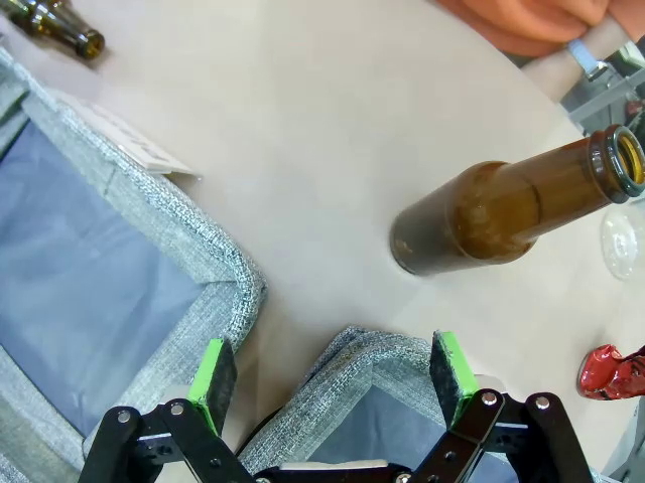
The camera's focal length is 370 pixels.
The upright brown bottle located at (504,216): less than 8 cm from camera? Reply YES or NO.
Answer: NO.
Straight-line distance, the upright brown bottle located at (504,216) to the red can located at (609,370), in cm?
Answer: 25.9 cm.
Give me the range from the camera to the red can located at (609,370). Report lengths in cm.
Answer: 26.2 cm.
